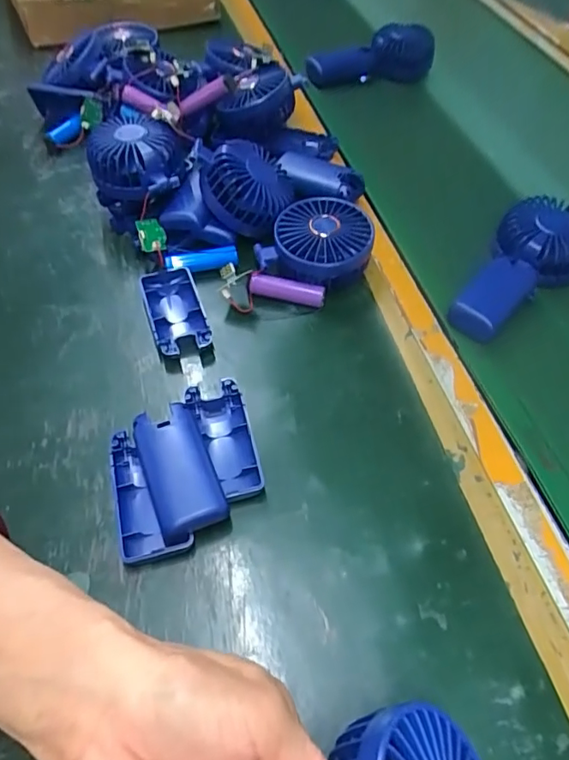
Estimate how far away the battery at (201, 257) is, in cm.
46.6
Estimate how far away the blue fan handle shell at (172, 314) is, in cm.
43.4
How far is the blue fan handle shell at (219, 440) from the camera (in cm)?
37.2
